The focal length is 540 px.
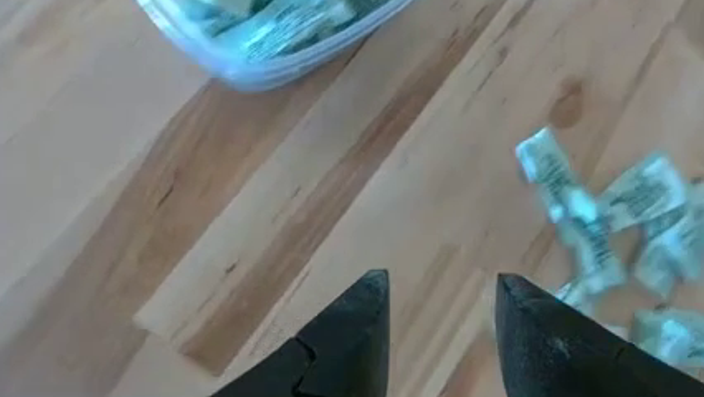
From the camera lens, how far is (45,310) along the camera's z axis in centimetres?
22.5

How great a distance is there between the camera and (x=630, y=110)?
0.30 meters

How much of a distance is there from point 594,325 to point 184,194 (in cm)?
20.1

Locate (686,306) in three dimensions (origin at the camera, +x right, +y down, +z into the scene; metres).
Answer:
(0.192, 0.062, 0.288)

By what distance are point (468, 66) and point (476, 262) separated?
10.5 cm

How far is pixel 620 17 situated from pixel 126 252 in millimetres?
304

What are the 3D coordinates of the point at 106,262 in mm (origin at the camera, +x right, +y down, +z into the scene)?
(-102, 27, 233)

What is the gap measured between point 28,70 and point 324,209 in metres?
0.14

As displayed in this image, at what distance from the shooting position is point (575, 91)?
299 mm

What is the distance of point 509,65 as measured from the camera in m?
0.29

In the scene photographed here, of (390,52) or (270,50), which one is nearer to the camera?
(270,50)

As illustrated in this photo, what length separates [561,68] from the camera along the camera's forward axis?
0.30 m

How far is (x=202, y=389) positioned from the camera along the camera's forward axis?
231 mm

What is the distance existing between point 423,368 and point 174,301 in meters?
0.12

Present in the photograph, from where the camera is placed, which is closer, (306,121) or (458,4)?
(306,121)

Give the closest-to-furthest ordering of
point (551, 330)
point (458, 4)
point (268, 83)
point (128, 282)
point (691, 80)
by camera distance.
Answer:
point (551, 330)
point (128, 282)
point (268, 83)
point (458, 4)
point (691, 80)

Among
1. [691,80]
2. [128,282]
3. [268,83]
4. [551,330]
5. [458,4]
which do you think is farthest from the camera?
[691,80]

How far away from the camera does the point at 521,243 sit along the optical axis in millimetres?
274

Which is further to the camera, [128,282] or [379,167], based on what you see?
[379,167]

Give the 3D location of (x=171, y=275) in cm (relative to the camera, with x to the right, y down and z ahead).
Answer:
(-7.7, 3.3, 23.7)

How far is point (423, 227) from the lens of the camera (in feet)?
0.87

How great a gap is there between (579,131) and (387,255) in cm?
13.4

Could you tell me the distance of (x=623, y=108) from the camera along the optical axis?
0.30 metres
